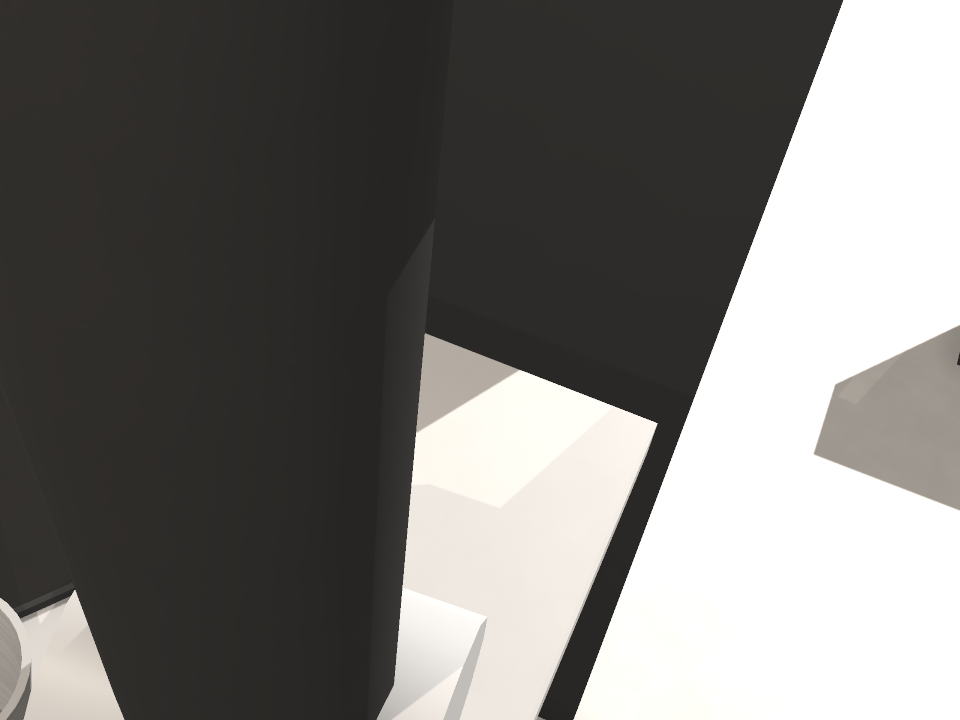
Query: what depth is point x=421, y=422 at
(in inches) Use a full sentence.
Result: Point x=421, y=422 has a depth from the camera of 28.4in.
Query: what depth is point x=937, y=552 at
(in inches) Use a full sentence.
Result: Point x=937, y=552 has a depth from the camera of 60.0in.
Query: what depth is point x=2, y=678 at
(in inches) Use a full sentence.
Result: Point x=2, y=678 has a depth from the camera of 20.8in.
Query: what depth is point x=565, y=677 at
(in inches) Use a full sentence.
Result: Point x=565, y=677 has a depth from the camera of 50.2in.
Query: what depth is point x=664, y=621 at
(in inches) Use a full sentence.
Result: Point x=664, y=621 has a depth from the camera of 56.1in.
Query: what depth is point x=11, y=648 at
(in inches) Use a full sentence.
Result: Point x=11, y=648 has a depth from the camera of 20.0in.
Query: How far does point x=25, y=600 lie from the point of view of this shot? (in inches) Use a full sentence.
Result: Relative to the camera, point x=25, y=600 sits at a depth of 24.4in.
